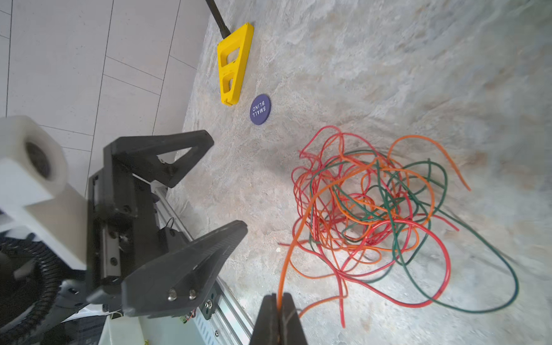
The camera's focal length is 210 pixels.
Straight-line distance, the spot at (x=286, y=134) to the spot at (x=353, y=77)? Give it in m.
~0.117 m
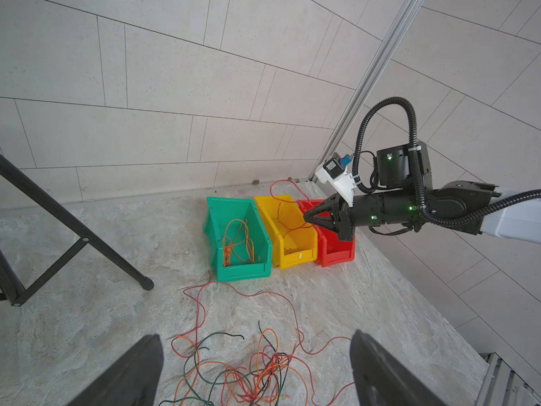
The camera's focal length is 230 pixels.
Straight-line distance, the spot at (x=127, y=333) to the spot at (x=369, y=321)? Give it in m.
~0.499 m
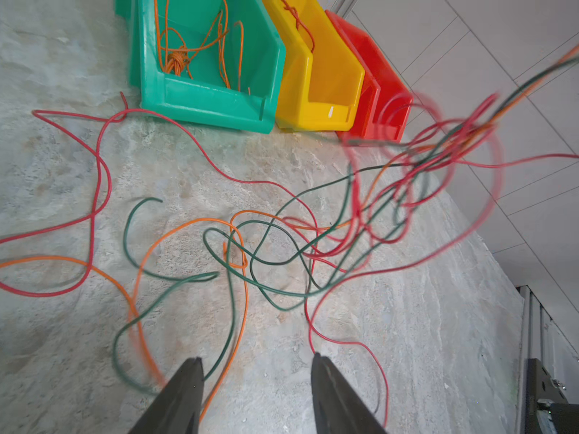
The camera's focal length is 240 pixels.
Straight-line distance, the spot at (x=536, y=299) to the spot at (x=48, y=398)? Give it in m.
~0.770 m
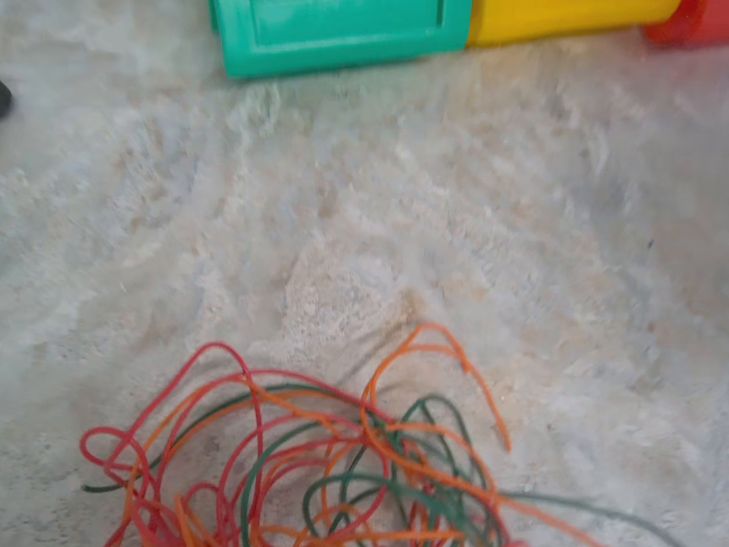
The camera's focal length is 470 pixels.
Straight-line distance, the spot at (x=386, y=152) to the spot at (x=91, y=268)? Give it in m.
~0.148 m
